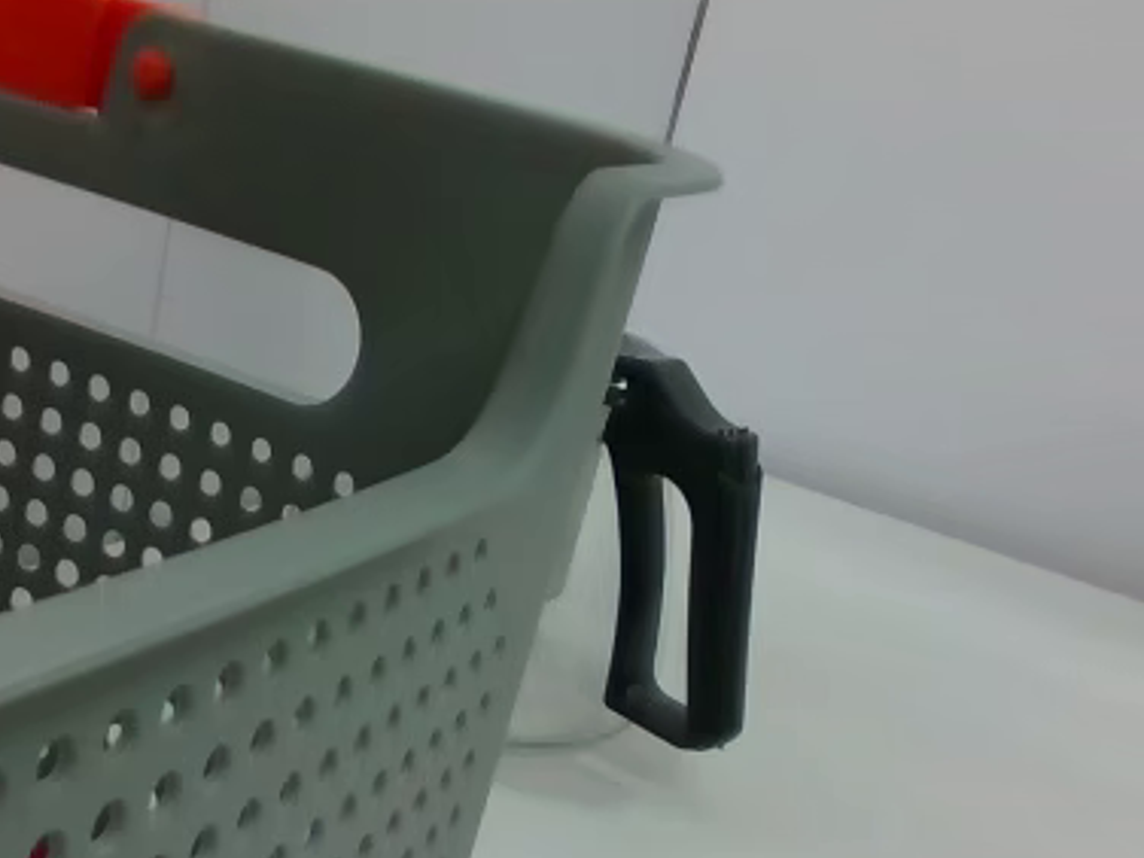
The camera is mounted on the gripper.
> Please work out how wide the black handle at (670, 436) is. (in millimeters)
39 millimeters
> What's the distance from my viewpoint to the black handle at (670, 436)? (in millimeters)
500 millimeters
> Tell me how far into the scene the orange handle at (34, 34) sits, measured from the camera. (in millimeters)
371 millimeters
